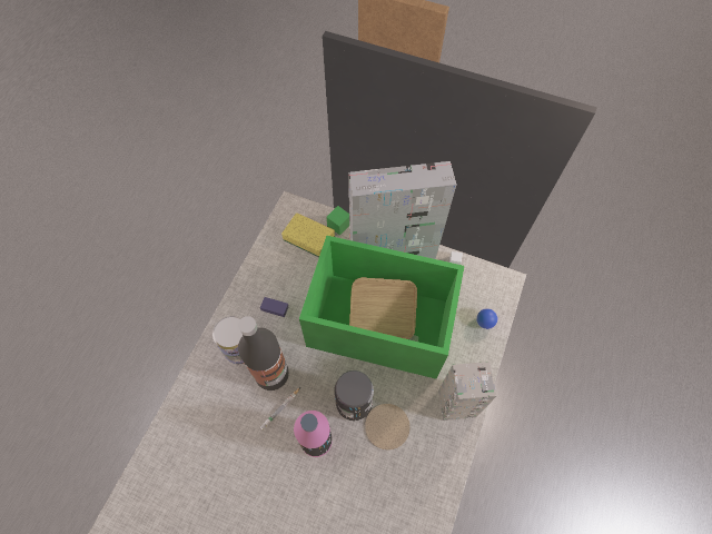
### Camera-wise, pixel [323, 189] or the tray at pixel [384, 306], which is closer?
the tray at pixel [384, 306]

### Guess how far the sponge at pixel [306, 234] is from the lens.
1.30 m

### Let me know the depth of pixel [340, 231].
1.33 m

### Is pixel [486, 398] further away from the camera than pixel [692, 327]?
no

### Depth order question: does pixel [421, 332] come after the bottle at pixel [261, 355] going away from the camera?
yes

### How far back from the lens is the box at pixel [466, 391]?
0.96 m

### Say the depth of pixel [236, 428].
1.12 m

